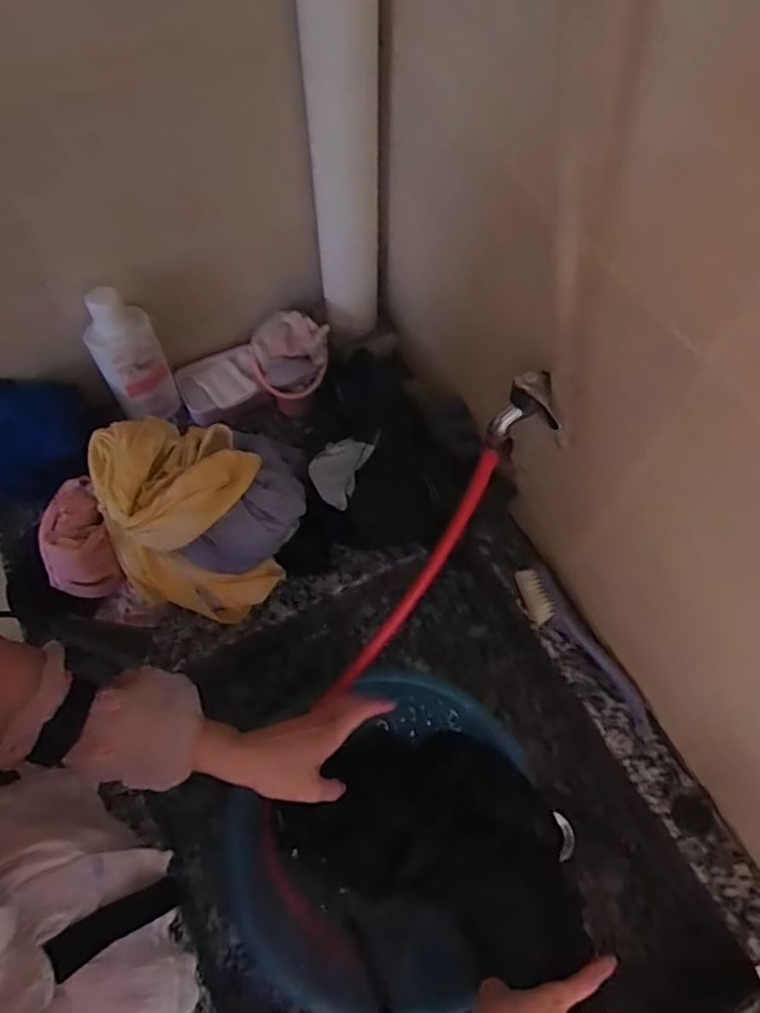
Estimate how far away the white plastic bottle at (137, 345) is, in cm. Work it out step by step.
Edge pixels: (100, 287), (157, 417)
Actual size across the line of sight ≈ 18.0 cm
Size in pixels = √((157 - 100)² + (417 - 287)²) = 142 px
Focal length ≈ 630 px
Depth = focal length · actual size / size in pixels = 630 · 18.0 / 142 = 79.9 cm
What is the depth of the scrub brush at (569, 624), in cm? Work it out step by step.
Edge pixels: (521, 570), (646, 736)
Actual size across the line of sight ≈ 24.1 cm
Size in pixels = √((646 - 521)² + (736 - 570)²) = 208 px
Depth = focal length · actual size / size in pixels = 630 · 24.1 / 208 = 73.0 cm
